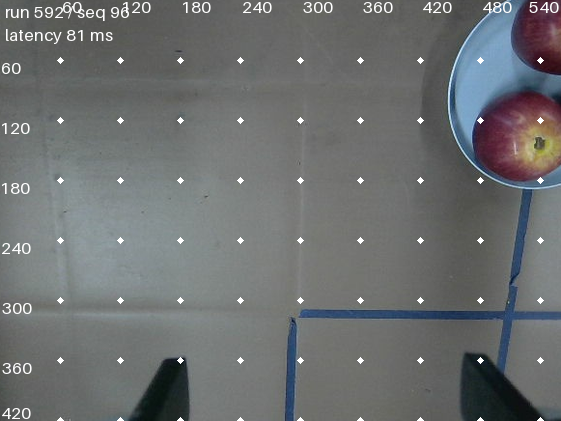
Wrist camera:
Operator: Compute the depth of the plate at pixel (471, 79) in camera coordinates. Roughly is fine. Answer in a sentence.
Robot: The plate at pixel (471, 79) lies at roughly 42 cm from the camera.
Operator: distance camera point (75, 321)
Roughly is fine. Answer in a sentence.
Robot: The image puts point (75, 321) at a depth of 49 cm.
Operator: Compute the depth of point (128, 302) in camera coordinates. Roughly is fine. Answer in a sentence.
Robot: Along the camera's viewing axis, point (128, 302) is 48 cm out.
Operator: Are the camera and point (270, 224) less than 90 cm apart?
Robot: yes
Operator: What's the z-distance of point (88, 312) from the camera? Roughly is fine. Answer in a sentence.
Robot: The z-distance from the camera to point (88, 312) is 48 cm.
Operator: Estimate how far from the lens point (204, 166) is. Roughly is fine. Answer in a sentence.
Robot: The depth of point (204, 166) is 45 cm.
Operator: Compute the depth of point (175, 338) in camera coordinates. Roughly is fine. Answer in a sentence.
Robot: The camera's distance to point (175, 338) comes out to 49 cm.
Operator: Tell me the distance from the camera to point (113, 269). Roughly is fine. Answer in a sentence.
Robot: The range from the camera to point (113, 269) is 47 cm.
